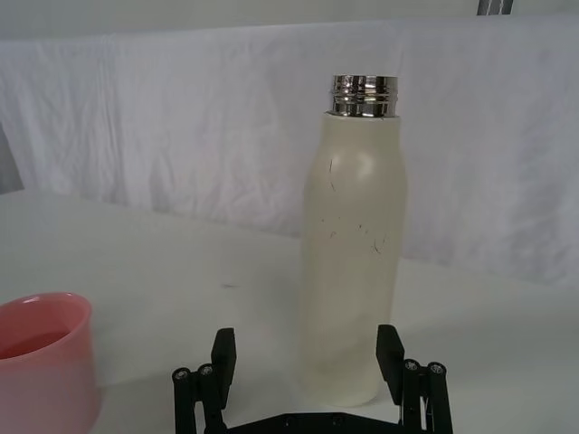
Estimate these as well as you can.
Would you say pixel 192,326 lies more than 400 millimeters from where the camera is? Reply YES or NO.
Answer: NO
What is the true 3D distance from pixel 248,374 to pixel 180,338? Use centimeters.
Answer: ~7.9 centimeters
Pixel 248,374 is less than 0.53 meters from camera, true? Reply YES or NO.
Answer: YES
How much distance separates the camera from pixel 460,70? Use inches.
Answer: ~17.7 inches
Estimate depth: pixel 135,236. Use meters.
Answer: ~0.539 meters
